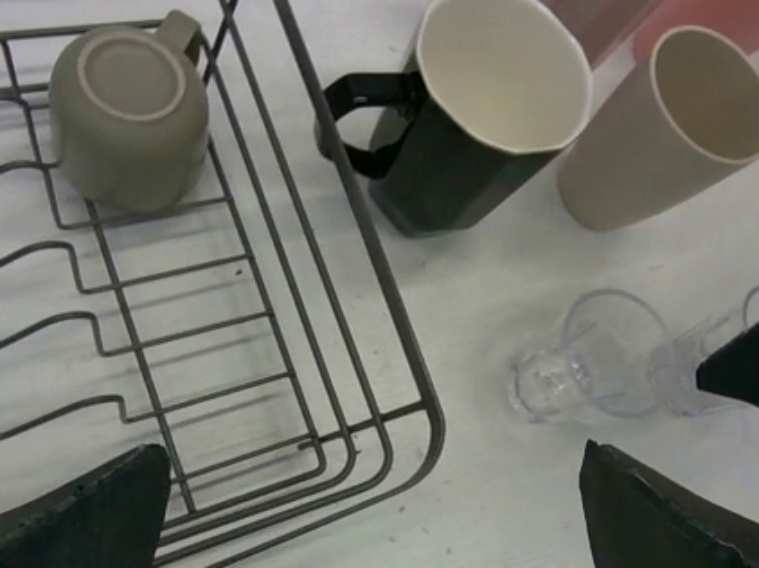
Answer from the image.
Q1. Which of these two is farther away from the gripper's fingertips: the beige cup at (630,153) or the rack at (18,333)?
A1. beige cup

Q2. Tell me if the black mug is on the right or left side of the gripper as shown in the photo.
A2. right

Q3. Within the camera frame, is the rack at (18,333) situated up or down from the black mug?
A3. down

Q4. Does 10 centimeters of forward motion overshoot the black mug, in terms of where the gripper's fingertips end up? (yes/no)
A4. no

